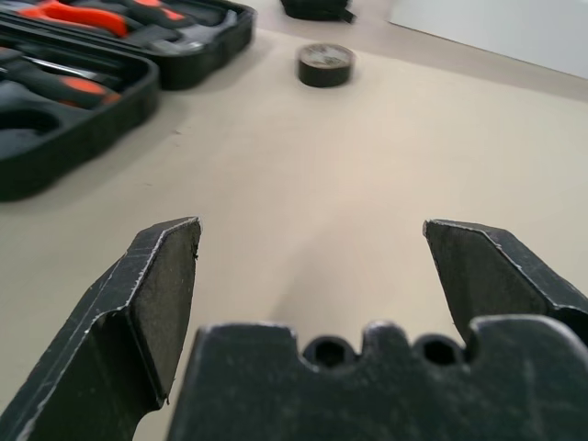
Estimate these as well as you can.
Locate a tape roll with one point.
[327, 63]
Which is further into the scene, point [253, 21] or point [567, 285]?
Point [253, 21]
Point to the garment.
I can't see the garment here.
